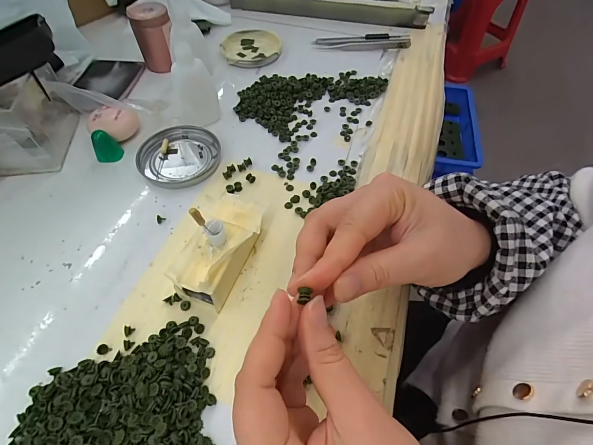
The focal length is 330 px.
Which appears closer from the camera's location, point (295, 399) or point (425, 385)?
point (295, 399)

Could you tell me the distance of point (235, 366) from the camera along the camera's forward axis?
0.741 feet

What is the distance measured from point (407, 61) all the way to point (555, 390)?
15.24 inches

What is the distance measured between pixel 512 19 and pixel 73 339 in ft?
7.18

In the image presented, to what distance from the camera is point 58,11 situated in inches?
16.26

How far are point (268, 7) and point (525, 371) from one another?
1.823 ft

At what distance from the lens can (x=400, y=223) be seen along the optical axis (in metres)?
0.19

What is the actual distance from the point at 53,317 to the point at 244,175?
0.614 feet

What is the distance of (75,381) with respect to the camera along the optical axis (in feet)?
0.70

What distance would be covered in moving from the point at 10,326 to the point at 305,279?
0.23 m

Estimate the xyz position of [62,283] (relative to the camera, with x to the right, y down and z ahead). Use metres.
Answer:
(-0.182, 0.047, 0.259)

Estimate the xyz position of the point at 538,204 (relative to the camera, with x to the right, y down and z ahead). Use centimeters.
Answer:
(18.3, -1.3, 25.2)

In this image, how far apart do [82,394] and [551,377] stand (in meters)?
0.28

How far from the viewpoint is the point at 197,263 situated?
0.23m

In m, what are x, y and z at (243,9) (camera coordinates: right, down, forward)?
(-0.082, -0.328, 0.517)

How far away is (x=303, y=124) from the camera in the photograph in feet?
1.20

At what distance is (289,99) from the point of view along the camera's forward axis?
0.38 m

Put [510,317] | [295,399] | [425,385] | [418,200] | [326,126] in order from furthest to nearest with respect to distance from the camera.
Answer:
[326,126], [425,385], [510,317], [418,200], [295,399]

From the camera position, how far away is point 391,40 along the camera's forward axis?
17.85 inches

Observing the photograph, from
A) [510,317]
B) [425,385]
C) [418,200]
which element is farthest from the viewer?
[425,385]

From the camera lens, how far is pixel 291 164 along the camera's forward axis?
0.33 metres

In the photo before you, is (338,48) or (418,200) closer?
(418,200)

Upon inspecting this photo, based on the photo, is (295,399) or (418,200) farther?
(418,200)
